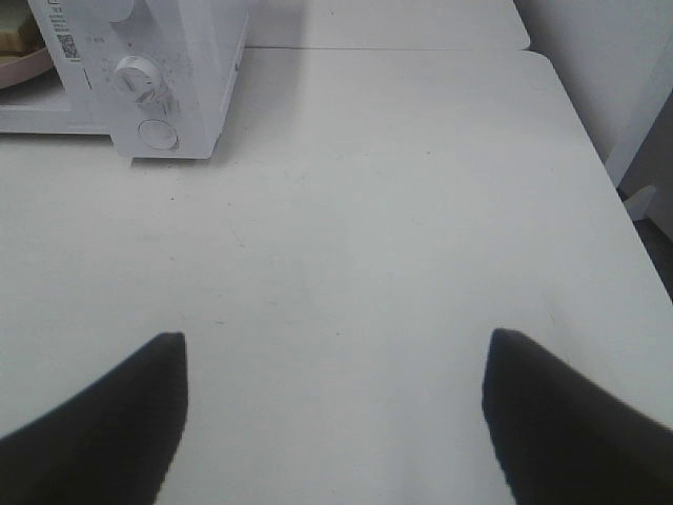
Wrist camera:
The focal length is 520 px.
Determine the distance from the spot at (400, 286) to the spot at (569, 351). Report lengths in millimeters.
~135 mm
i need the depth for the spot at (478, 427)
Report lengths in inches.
~14.0 in
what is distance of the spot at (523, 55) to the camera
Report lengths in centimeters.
~69.1 cm
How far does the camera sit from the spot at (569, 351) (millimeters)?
~396 mm
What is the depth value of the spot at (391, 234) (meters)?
~0.477 m
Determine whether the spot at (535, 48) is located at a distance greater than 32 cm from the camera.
yes
